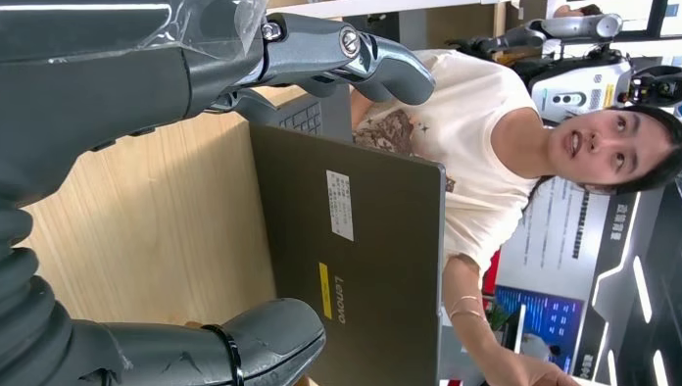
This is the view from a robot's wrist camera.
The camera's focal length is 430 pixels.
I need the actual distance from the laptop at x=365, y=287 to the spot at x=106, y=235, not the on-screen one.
roughly 9.1 inches
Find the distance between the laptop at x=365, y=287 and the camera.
roughly 16.0 inches
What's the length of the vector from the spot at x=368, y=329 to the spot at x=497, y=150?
roughly 22.1 inches
